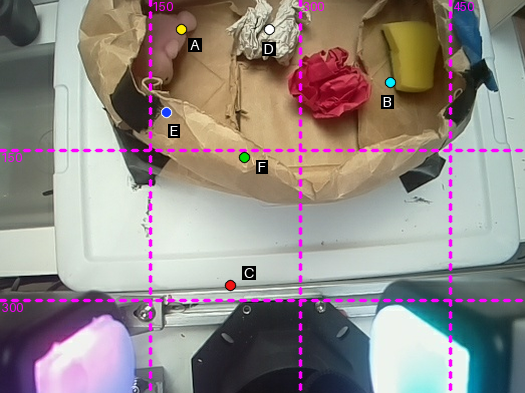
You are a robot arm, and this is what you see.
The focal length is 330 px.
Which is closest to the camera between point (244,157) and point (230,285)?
point (244,157)
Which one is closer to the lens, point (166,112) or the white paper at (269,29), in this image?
point (166,112)
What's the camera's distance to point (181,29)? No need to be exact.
about 0.27 m
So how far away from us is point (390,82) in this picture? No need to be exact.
about 0.29 m
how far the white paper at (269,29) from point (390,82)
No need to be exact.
about 0.12 m
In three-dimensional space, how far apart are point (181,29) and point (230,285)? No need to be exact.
about 0.22 m
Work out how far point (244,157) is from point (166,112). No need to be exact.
about 0.05 m
